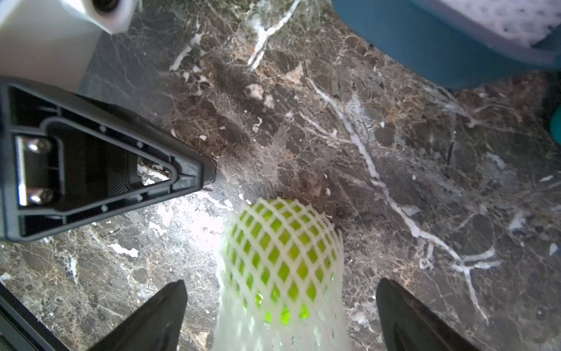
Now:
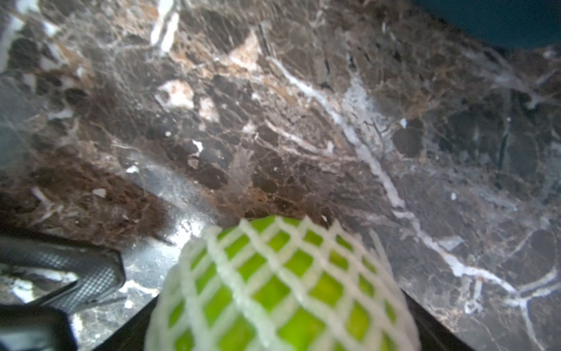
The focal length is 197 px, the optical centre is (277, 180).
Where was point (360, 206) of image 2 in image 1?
[349, 172]
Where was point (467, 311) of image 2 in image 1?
[421, 267]
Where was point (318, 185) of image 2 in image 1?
[324, 154]
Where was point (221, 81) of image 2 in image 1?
[279, 87]
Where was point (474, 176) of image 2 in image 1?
[429, 166]
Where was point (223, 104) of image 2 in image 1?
[277, 99]
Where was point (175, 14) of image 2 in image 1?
[262, 51]
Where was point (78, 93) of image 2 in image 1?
[206, 84]
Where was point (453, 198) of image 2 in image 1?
[413, 179]
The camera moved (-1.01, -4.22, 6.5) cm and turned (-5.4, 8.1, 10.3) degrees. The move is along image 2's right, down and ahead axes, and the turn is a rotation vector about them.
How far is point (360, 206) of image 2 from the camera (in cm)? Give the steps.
In image 1: (349, 172)
Lens distortion: small
Corrected for the turn = (349, 172) rotated by (5.4, -8.1, -10.3) degrees = (315, 144)
Parallax in y = 144 − 206 = -62 px
Pixels from centre = 144 − 180 = -36 px
Depth = (focal length × move down − pixels from centre × move ahead) ÷ parallax = (197 × (-4.22) − (-36) × 6.5) ÷ (-62) = (-831.34 − (-234)) ÷ (-62) = -597.34 ÷ (-62) = 9.6 cm
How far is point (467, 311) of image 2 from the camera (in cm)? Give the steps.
In image 1: (421, 267)
Lens distortion: small, but non-square pixels can throw off triangulation
Depth ≈ 11.6 cm
